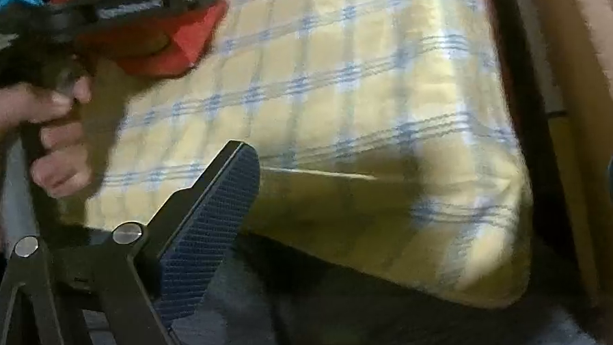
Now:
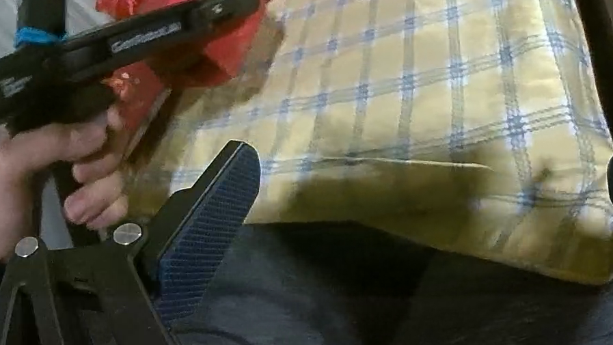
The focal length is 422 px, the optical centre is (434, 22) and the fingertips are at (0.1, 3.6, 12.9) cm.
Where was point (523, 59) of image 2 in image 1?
[418, 61]
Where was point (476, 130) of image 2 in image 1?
[364, 137]
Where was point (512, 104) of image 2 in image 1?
[402, 110]
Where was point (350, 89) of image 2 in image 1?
[241, 92]
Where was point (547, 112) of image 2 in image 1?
[440, 119]
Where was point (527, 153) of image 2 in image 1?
[418, 164]
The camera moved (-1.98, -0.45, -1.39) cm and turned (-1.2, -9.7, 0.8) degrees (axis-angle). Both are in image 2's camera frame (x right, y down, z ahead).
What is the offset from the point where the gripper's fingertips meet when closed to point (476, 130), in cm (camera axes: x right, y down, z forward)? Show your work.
Match in image 1: (364, 137)
Lens distortion: too large to triangulate
Estimated depth ≈ 19.7 cm
Right of the camera ≈ 2.0 cm
Down from the camera ≈ 5.2 cm
Offset = (right, down, depth) - fingertips = (2.0, 5.2, 19.7) - (0.1, 3.6, 12.9) = (1.9, 1.6, 6.8) cm
Between the fingers? no
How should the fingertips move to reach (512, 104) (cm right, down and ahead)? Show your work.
Match in image 1: (402, 110)
Lens distortion: too large to triangulate
Estimated depth ≈ 19.8 cm
Right of the camera ≈ 3.8 cm
Down from the camera ≈ 4.0 cm
Offset = (right, down, depth) - fingertips = (3.8, 4.0, 19.8) - (0.1, 3.6, 12.9) = (3.7, 0.4, 6.9) cm
Between the fingers? no
